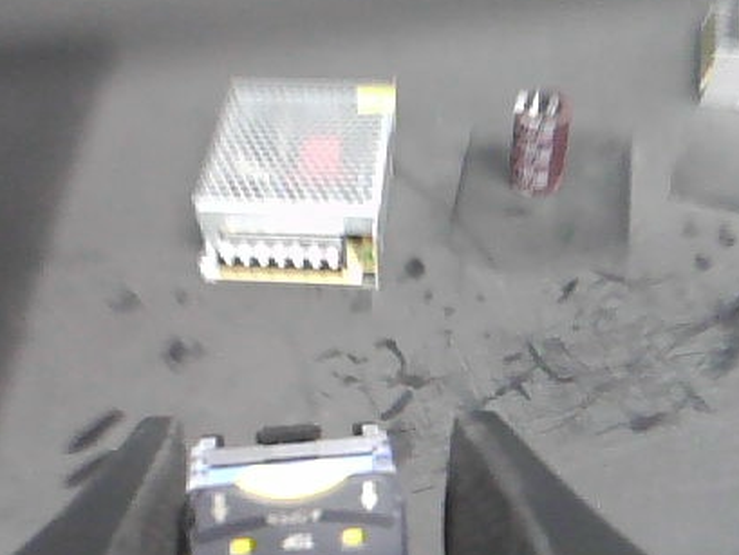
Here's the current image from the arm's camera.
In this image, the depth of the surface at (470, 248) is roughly 490 mm.
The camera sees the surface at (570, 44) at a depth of 628 mm.
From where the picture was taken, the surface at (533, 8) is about 665 mm away.
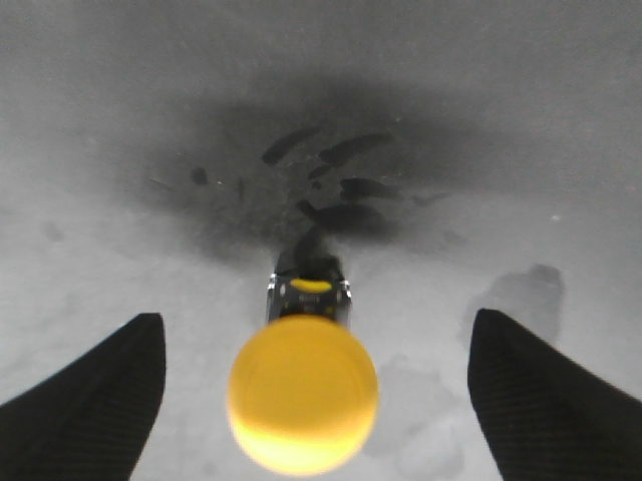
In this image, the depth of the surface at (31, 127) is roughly 185 mm.
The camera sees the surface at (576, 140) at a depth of 190 mm.
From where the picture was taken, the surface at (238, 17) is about 183 mm away.
